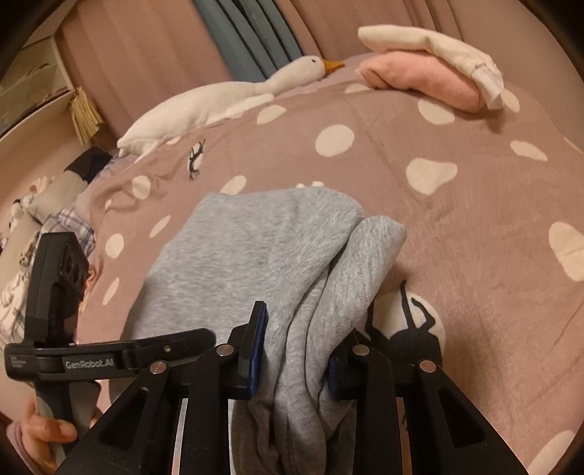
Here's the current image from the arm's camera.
**Question:** Which one is less deep in the scene, the bedspread at (475, 219) or the orange beak at (332, 66)?
**Answer:** bedspread

**Question:** depth from camera for point (473, 180)
I need it in inches. Number only.
**Answer:** 7.0

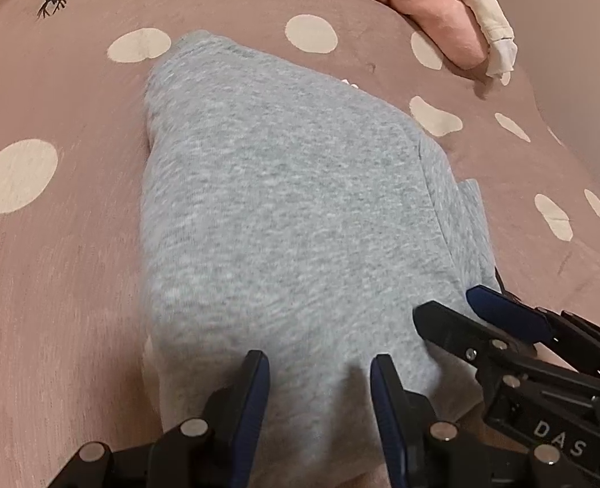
**Question:** Which one is less deep in the scene, point (402, 356) or point (79, 73)?
**Answer:** point (402, 356)

**Question:** depth from camera for point (157, 435)
I need it in inches. Number only.
**Answer:** 4.8

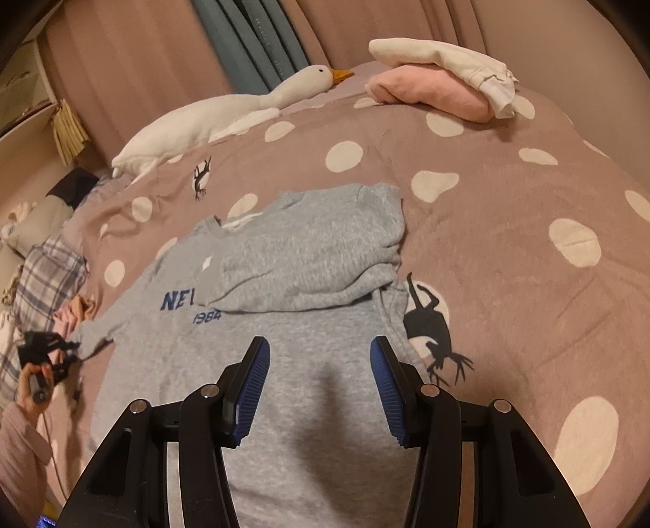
**Question:** Which one is less deep in the scene, the white goose plush at (225, 114) or the dotted mauve bedcover at (509, 225)?
**Answer:** dotted mauve bedcover

**Question:** depth from camera for the small grey sweatshirt at (282, 345)
I need it in inches. Number only.
**Answer:** 8.1

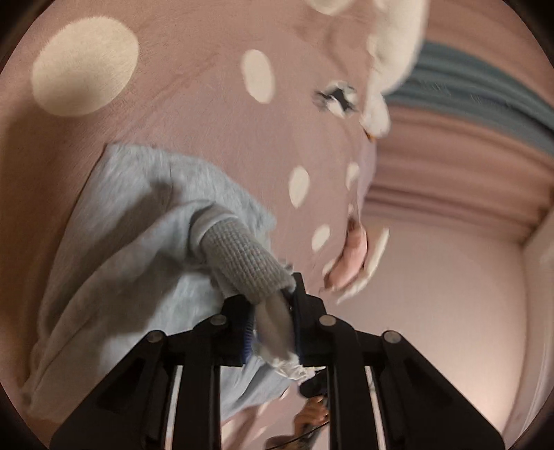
**Question:** Which one is less deep in the scene, the pink spotted bedspread at (208, 104) or the small grey sweater at (139, 242)?
**Answer:** small grey sweater

**Question:** depth from camera for point (149, 192)
I need it in inches. Number only.
**Answer:** 4.8

